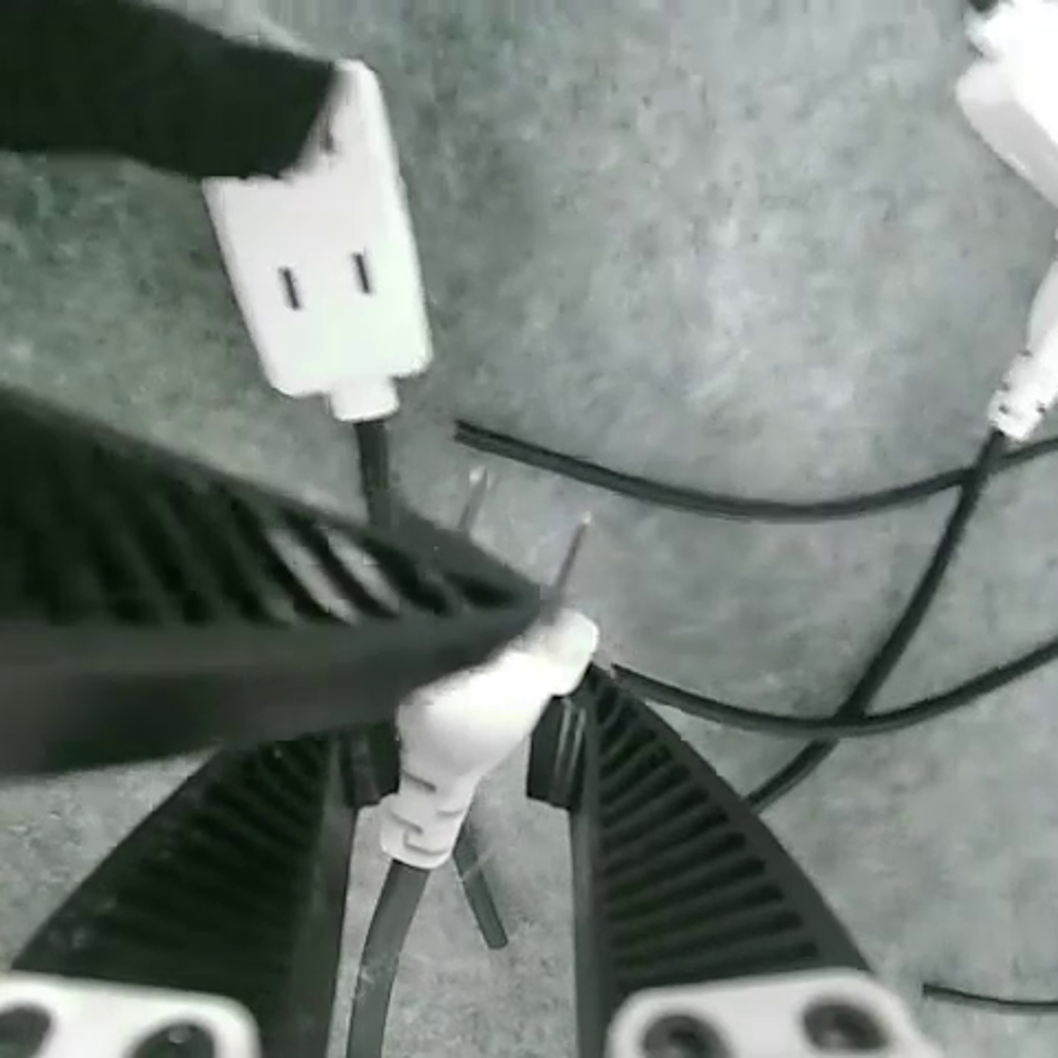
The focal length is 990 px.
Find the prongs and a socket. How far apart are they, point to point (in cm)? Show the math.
Prongs: pixel (574, 549), depth: about 20.4 cm
Socket: pixel (316, 254), depth: about 16.2 cm
Offset across the image: about 6.6 cm
Depth offset = 20.4 - 16.2 = 4.2 cm
Total distance = sqrt(offset across the image^2 + depth offset^2) = sqrt(6.6^2 + 4.2^2) = 7.8 cm
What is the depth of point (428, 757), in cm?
11.9
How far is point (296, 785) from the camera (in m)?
0.103
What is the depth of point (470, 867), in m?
0.226
